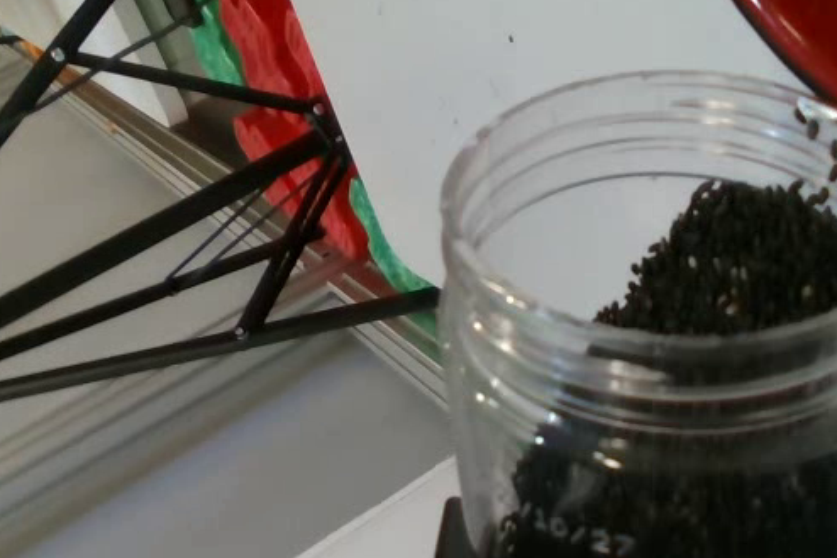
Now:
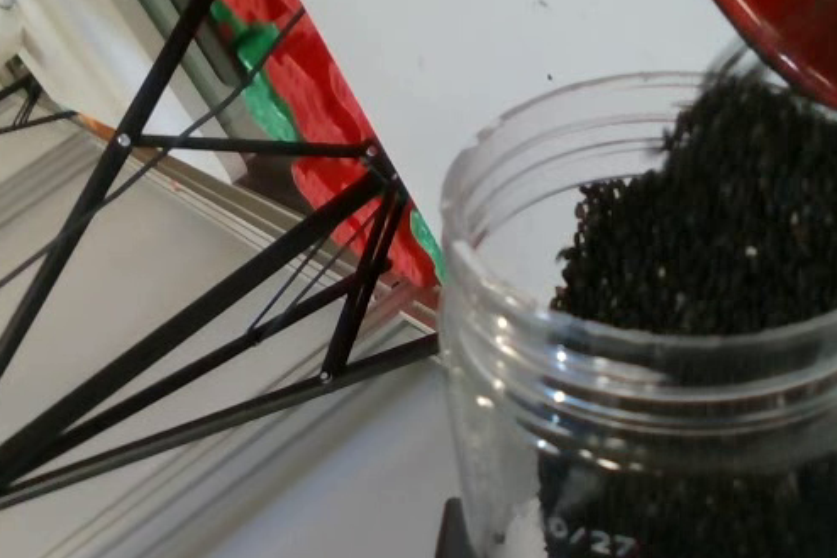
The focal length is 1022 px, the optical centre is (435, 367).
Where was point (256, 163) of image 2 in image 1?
[198, 113]
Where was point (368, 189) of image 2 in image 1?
[309, 148]
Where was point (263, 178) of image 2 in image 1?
[204, 130]
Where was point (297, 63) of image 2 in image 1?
[253, 7]
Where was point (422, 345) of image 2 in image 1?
[345, 313]
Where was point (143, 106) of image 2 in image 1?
[82, 22]
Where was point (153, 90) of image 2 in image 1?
[96, 9]
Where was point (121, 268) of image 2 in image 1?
[42, 202]
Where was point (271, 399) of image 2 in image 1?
[179, 348]
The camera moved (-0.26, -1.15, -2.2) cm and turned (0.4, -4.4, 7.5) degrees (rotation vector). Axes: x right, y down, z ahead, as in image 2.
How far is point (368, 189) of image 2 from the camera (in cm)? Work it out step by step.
Match in image 1: (309, 148)
Lens distortion: small
Corrected for the turn = (309, 148) rotated by (-0.4, 4.4, -7.5) degrees = (361, 170)
Disparity in y = 170 - 189 = -19 px
Pixels from centre = 170 - 367 = -197 px
Depth = (focal length × move down - pixels from centre × move ahead) / disparity = (1022 × (-1.15) - (-197) × (-2.2)) / (-19) = (-1175.3 - 433.4) / (-19) = -1608.7 / (-19) = 84.7 cm
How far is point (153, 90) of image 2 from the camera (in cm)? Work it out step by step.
Match in image 1: (96, 9)
Lens distortion: small
Corrected for the turn = (96, 9) rotated by (-0.4, 4.4, -7.5) degrees = (140, 66)
Disparity in y = 66 - 90 = -24 px
Pixels from centre = 66 - 367 = -301 px
Depth = (focal length × move down - pixels from centre × move ahead) / disparity = (1022 × (-1.15) - (-301) × (-2.2)) / (-24) = (-1175.3 - 662.2) / (-24) = -1837.5 / (-24) = 76.6 cm
